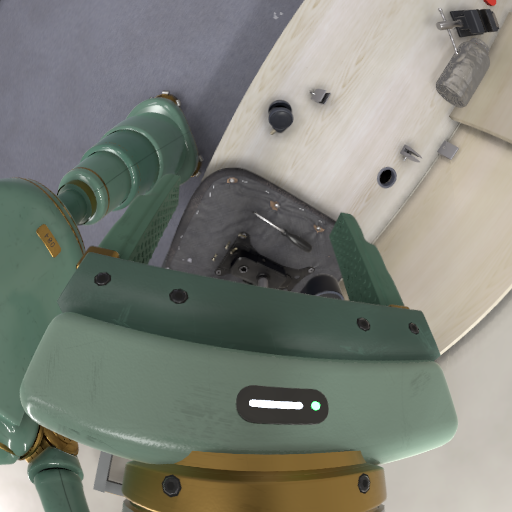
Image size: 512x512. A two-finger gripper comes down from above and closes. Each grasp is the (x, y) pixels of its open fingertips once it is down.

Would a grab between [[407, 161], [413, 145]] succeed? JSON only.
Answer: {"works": true}

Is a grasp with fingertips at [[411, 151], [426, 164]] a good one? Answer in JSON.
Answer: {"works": false, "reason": "finger_hits_object"}

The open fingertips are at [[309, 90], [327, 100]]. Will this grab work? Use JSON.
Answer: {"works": true}

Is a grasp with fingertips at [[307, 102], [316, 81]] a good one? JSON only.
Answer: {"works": false, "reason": "misses"}

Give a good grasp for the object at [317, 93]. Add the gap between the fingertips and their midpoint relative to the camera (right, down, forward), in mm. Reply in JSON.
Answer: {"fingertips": [[310, 86], [326, 103]], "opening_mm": 59, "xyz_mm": [152, -392, 528]}

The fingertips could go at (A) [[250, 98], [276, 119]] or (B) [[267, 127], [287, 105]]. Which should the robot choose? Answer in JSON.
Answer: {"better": "B", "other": "finger_hits_object"}

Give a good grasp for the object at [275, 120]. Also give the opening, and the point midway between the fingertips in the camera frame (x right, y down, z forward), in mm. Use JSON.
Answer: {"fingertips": [[270, 130], [290, 107]], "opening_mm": 78, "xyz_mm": [60, -335, 562]}

